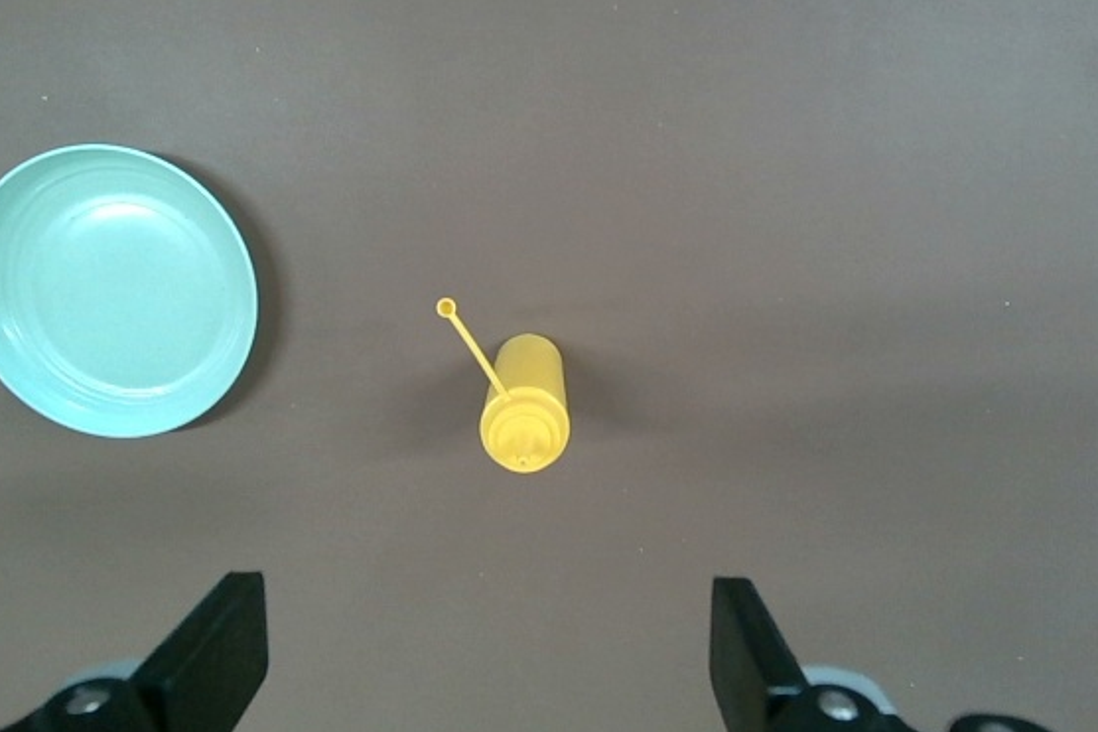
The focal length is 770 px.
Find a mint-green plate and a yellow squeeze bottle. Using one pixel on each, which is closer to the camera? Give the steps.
Mint-green plate: at (109, 275), depth ≈ 52.4 cm
Yellow squeeze bottle: at (525, 427), depth ≈ 39.7 cm
Depths: 39.7 < 52.4
Closer: yellow squeeze bottle
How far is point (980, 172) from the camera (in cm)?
52.1
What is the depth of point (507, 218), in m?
0.524
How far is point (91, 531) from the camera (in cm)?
56.5
